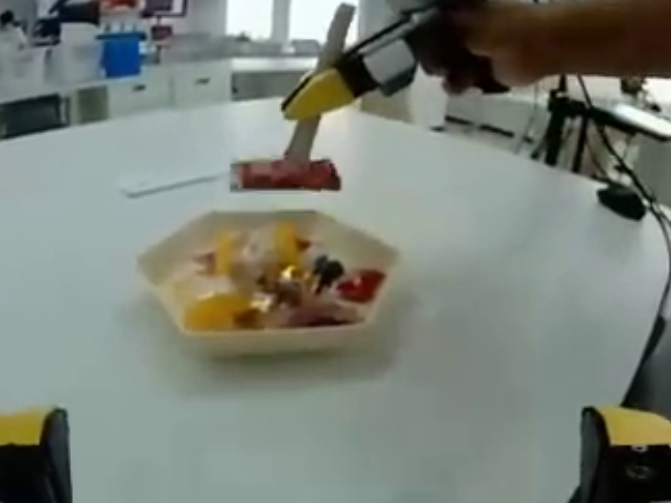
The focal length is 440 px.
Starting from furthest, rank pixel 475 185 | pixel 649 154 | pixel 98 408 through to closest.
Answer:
pixel 649 154 → pixel 475 185 → pixel 98 408

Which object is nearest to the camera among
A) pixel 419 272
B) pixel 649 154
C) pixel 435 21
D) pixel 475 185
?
pixel 435 21

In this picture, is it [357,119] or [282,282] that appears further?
[357,119]

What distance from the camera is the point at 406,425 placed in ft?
0.826

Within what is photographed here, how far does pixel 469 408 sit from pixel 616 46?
279 millimetres

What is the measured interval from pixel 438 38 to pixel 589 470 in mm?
290

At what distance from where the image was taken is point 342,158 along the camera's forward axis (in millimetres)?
761

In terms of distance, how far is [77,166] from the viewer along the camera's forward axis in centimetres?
66.3

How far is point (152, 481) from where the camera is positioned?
0.647 feet

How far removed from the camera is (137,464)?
205 mm

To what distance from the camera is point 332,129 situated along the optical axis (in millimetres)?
969

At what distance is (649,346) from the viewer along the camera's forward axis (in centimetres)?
33.8

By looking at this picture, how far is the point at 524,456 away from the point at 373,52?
283 millimetres

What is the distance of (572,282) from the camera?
1.362ft

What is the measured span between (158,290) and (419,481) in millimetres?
239

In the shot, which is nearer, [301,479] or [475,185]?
[301,479]

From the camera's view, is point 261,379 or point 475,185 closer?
point 261,379

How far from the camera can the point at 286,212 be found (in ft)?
1.461

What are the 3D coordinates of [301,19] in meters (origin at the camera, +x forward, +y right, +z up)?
(5.369, -0.451, 3.152)

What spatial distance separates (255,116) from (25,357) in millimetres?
908

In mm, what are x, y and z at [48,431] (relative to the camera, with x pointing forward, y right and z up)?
(83, -68, -45)

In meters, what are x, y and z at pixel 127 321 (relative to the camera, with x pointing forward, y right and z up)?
(0.319, -0.165, -0.058)

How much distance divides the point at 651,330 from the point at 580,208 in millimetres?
333
